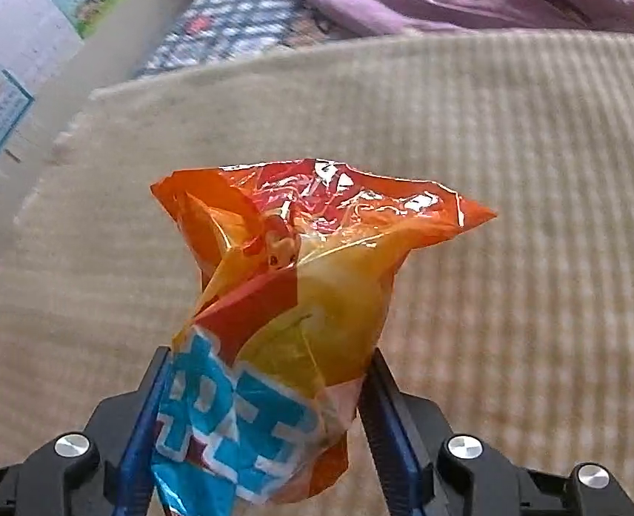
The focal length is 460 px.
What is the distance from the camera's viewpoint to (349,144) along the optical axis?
253mm

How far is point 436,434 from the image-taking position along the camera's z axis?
0.085 m

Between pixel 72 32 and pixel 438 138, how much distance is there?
1961mm

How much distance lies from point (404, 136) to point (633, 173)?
5.06 inches

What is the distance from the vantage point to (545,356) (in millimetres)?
166

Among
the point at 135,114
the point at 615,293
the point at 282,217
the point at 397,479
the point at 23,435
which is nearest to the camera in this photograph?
the point at 397,479

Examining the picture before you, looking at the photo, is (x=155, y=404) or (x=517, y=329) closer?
(x=155, y=404)

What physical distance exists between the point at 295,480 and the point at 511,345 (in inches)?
4.37

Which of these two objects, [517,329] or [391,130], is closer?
[517,329]

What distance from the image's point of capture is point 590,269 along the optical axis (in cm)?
17.7

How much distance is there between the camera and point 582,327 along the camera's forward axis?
166 millimetres

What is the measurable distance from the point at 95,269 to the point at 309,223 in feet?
0.695

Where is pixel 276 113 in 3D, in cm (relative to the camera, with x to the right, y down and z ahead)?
(-2.5, -9.3, 28.3)

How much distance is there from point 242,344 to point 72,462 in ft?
0.144

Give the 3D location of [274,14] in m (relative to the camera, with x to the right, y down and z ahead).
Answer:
(-0.093, -0.601, 1.010)

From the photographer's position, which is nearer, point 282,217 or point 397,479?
point 397,479

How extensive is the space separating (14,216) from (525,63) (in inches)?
70.84

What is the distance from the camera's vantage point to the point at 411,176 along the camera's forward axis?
228 mm

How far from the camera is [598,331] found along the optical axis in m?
0.163

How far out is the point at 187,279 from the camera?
238 millimetres

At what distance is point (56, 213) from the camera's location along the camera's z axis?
1.005 feet

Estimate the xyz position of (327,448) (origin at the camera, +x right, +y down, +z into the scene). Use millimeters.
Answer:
(3, 46, 105)

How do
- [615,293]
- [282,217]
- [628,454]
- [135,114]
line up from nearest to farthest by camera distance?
[282,217], [628,454], [615,293], [135,114]
